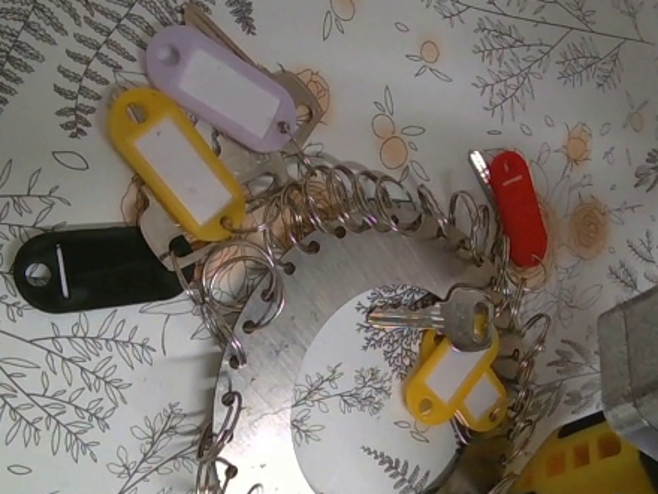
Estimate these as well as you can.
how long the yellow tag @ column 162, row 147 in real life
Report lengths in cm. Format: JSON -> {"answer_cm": 4.5}
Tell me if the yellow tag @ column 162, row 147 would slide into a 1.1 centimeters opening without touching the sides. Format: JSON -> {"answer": false}
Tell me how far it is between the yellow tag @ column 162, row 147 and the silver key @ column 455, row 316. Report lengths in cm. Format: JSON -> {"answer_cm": 12.2}
